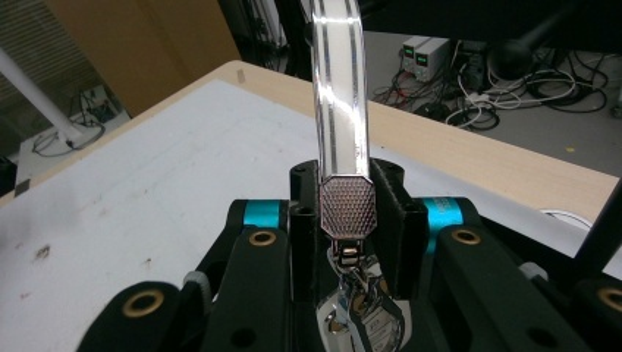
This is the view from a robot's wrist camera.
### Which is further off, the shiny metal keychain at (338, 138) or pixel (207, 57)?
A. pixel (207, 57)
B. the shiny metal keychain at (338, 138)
A. pixel (207, 57)

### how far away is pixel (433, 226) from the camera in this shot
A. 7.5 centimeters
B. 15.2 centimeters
A. 7.5 centimeters

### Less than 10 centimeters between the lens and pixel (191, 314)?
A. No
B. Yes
B. Yes

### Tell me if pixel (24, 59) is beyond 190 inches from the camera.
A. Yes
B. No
B. No

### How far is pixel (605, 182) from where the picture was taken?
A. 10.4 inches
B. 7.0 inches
A. 10.4 inches

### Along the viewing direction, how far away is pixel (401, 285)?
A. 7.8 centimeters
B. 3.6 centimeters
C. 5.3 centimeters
A. 7.8 centimeters

